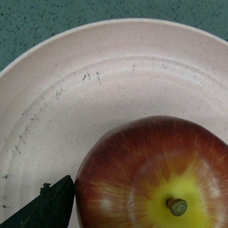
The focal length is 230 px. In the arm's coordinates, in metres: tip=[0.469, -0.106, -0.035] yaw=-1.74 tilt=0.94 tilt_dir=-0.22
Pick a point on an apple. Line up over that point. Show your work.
Apple: at (162, 215)
Going straight down, the gripper lands at: (170, 185)
Offset right in the picture ~ -0.007 m
Offset up in the picture ~ -0.014 m
Picture right, in the arm's axes = (cos(yaw), sin(yaw)) = (cos(-1.74), sin(-1.74)) = (-0.168, -0.986)
Picture up, in the arm's axes = (-sin(yaw), cos(yaw)) = (0.986, -0.168)
Move = offset right * picture right + offset up * picture up = -0.007 * (-0.168, -0.986) + (-0.014) * (0.986, -0.168) = (-0.013, 0.009) m
Goal = tip + move = (0.469, -0.106) + (-0.013, 0.009) = (0.456, -0.097) m
Length of the move = sqrt((-0.013)**2 + 0.009**2) = 0.016 m
Lined up already (within 0.02 m)? 0.016 < 0.02, so yes
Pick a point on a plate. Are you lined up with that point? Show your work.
Plate: at (136, 70)
Going straight down, the gripper lands at: (170, 185)
Offset right in the picture ~ -0.016 m
Offset up in the picture ~ 0.090 m
Picture right, in the arm's axes = (cos(yaw), sin(yaw)) = (cos(-1.74), sin(-1.74)) = (-0.168, -0.986)
Picture up, in the arm's axes = (-sin(yaw), cos(yaw)) = (0.986, -0.168)
Move = offset right * picture right + offset up * picture up = -0.016 * (-0.168, -0.986) + 0.090 * (0.986, -0.168) = (0.091, 0.001) m
Goal = tip + move = (0.469, -0.106) + (0.091, 0.001) = (0.560, -0.105) m
Length of the move = sqrt(0.091**2 + 0.001**2) = 0.091 m
Lined up (within 0.02 m)? 0.091 >= 0.02, so no
